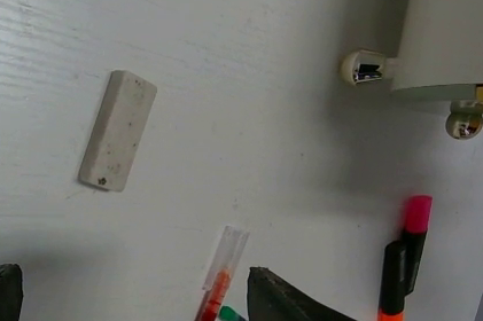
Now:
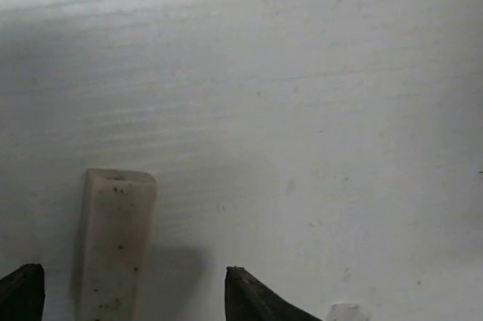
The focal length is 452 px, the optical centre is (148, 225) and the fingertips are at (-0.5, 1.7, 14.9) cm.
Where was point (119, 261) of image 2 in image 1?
[127, 135]
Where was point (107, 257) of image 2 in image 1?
[120, 128]
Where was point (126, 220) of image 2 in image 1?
[138, 104]
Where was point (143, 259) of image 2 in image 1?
[140, 138]
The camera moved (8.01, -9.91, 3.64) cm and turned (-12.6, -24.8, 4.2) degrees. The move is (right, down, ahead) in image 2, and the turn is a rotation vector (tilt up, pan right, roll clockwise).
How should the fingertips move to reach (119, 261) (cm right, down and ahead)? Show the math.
Match in image 1: (127, 135)
Lens distortion: small
Corrected for the turn = (127, 135) rotated by (12.6, 24.8, -4.2) degrees = (327, 6)
Shift in y = 6 − 261 = -255 px
Pixels from centre = 6 − 225 = -219 px
Depth = (focal length × move down − pixels from centre × move ahead) / shift = (452 × (-9.91) − (-219) × 3.64) / (-255) = (-4479.32 − (-797.16)) / (-255) = -3682.16 / (-255) = 14.4 cm
Right of the camera = (x − centre x) × depth / focal length = (119 − 148) × 14.4 / 452 = -0.9 cm
Down from the camera = (y − centre y) × depth / focal length = (261 − 225) × 14.4 / 452 = 1.1 cm
Offset = (right, down, depth) − fingertips = (-0.9, 1.1, 14.4) − (-0.5, 1.7, 14.9) = (-0.4, -0.6, -0.5) cm
Between the fingers? yes
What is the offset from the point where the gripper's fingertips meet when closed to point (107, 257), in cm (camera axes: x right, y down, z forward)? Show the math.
Match in image 1: (120, 128)
Lens distortion: small
Corrected for the turn = (120, 128) rotated by (12.6, 24.8, -4.2) degrees = (318, -1)
Shift in y = -1 − 257 = -258 px
Pixels from centre = -1 − 225 = -226 px
Depth = (focal length × move down − pixels from centre × move ahead) / shift = (452 × (-9.91) − (-226) × 3.64) / (-258) = (-4479.32 − (-822.64)) / (-258) = -3656.68 / (-258) = 14.2 cm
Right of the camera = (x − centre x) × depth / focal length = (107 − 148) × 14.2 / 452 = -1.3 cm
Down from the camera = (y − centre y) × depth / focal length = (257 − 225) × 14.2 / 452 = 1.0 cm
Offset = (right, down, depth) − fingertips = (-1.3, 1.0, 14.2) − (-0.5, 1.7, 14.9) = (-0.8, -0.7, -0.7) cm
Between the fingers? maybe
